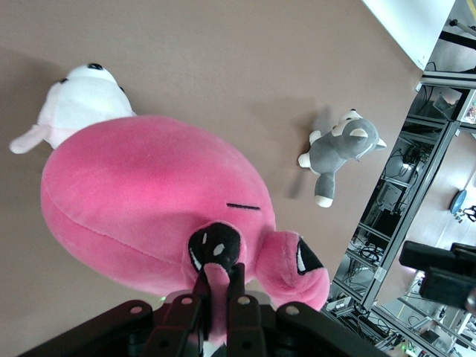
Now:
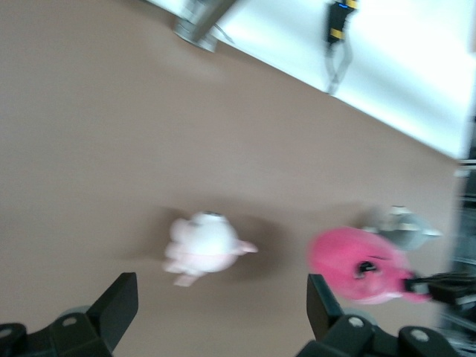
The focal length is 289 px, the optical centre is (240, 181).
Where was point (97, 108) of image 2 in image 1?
out of view
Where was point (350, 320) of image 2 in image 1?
on the gripper
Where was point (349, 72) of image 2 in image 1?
out of view
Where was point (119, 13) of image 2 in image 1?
out of view
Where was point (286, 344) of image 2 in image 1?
hidden
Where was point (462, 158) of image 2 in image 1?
[428, 68]
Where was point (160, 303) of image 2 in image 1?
[23, 199]
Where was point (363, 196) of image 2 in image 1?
[318, 92]
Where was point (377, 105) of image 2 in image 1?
out of view
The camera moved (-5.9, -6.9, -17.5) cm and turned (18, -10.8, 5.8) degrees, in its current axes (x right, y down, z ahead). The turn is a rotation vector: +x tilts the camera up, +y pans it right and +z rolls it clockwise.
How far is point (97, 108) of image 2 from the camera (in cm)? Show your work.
In image 1: out of view, so can't triangulate
Depth by eye ≈ 55.9 cm
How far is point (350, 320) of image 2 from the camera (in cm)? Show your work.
In image 1: it moves with the camera, so can't triangulate
Depth by eye ≈ 10.4 cm
